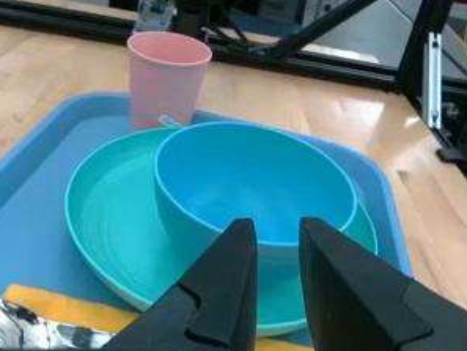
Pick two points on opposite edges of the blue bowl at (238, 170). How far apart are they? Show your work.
True span ≈ 15.3 cm
Opposite edges: (155, 179), (358, 205)
Span in the image = √((358 - 155)² + (205 - 179)²) = 205 px
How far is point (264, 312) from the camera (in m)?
0.344
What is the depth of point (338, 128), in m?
0.680
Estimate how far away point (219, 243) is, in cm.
9.2
